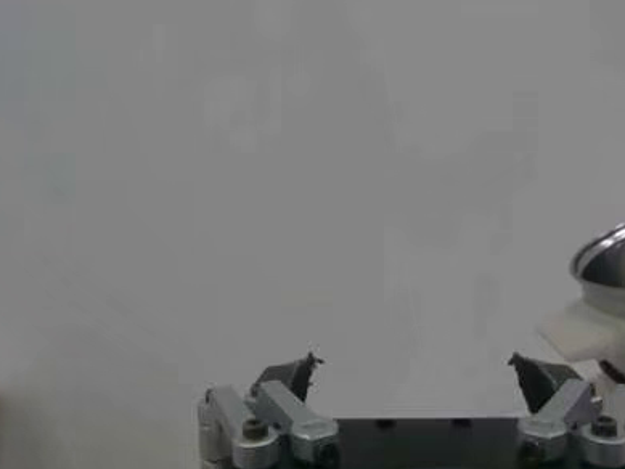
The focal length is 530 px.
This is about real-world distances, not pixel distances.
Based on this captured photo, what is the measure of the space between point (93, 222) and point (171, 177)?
108 mm

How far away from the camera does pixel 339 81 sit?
63.1 centimetres

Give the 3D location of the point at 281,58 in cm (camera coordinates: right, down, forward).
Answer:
(-3.3, -20.6, 63.6)

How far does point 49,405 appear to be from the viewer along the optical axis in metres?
0.705

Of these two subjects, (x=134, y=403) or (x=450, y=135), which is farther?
(x=134, y=403)

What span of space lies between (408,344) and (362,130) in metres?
0.272

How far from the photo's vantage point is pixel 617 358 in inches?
12.76

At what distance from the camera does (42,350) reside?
2.285 ft

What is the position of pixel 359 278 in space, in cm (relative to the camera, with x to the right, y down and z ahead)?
(6.0, 5.5, 65.7)

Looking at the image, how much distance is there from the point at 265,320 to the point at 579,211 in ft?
1.355

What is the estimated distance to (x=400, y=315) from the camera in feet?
2.156

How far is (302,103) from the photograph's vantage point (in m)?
0.639

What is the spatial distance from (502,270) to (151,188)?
0.439 m

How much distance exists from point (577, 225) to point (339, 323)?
12.67 inches

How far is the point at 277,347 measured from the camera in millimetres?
676

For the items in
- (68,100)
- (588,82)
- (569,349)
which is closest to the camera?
(569,349)

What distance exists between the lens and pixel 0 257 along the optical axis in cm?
68.7

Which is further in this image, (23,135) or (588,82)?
(23,135)

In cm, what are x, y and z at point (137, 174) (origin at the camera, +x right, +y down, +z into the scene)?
(-20.5, -7.1, 66.6)

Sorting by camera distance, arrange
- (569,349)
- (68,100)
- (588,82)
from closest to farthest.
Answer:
(569,349)
(588,82)
(68,100)

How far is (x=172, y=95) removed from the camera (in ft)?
2.142

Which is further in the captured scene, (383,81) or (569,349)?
(383,81)

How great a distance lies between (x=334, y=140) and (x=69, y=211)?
0.328 m
